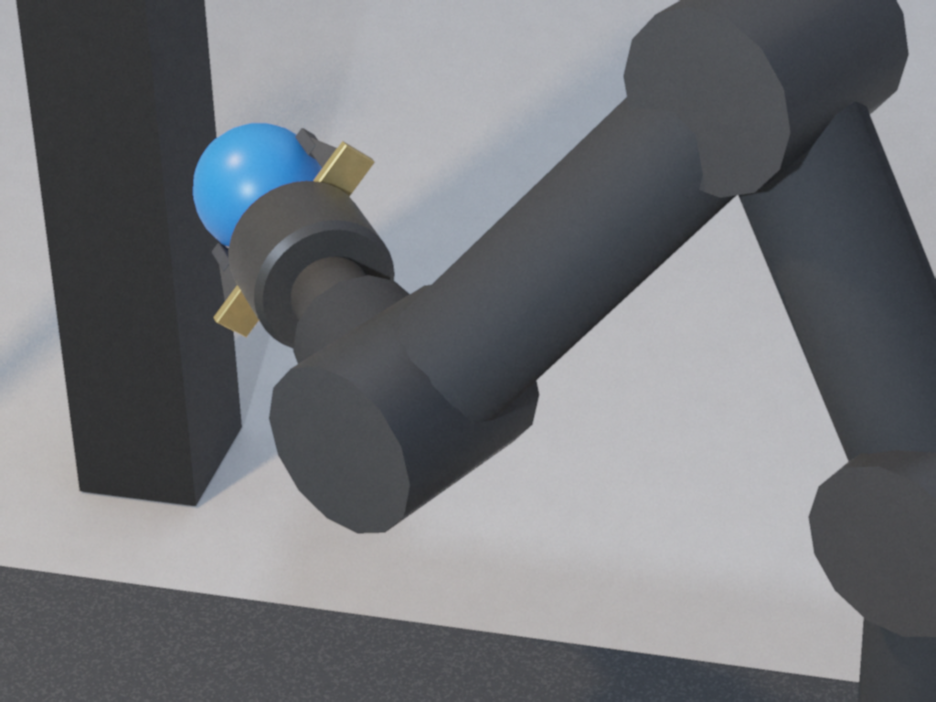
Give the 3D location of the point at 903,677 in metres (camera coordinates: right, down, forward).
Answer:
(0.202, 0.151, 1.196)

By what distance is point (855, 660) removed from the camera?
8.480 feet

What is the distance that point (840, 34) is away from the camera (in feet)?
3.624

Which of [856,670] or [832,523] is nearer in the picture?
[832,523]

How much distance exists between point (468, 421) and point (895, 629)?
8.47 inches

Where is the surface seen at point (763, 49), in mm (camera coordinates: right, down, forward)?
(123, -125, 1073)

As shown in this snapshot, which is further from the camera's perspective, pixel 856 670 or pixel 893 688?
pixel 856 670

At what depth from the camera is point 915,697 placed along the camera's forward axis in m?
1.198

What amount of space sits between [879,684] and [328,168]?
15.27 inches

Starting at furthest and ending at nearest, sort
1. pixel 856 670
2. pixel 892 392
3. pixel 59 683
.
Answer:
1. pixel 856 670
2. pixel 59 683
3. pixel 892 392

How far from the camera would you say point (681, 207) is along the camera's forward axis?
1133 mm

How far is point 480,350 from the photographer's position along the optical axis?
1.164 metres

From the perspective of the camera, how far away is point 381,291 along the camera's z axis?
124.4cm

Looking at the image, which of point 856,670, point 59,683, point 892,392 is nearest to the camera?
point 892,392

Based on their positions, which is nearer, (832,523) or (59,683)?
(832,523)

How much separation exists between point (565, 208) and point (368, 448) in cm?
14.1

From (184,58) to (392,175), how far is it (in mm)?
869

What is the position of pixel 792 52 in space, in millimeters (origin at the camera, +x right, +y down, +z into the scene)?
(136, -125, 1083)

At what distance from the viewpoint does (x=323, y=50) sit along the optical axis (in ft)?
12.556

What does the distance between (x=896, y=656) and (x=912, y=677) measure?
0.012m

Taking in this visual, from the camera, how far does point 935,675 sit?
1189mm

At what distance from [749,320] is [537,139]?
552 millimetres

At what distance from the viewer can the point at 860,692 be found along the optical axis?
123.7 centimetres
